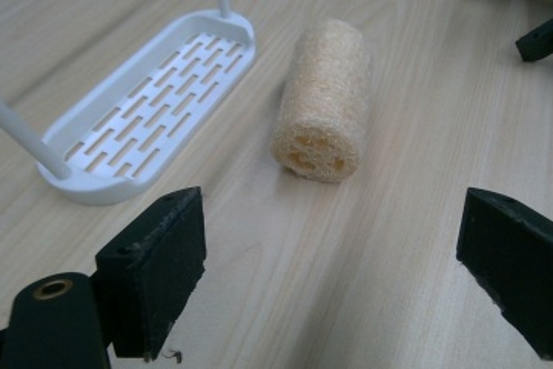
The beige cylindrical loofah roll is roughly two inches across.
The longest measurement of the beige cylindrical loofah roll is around three inches.
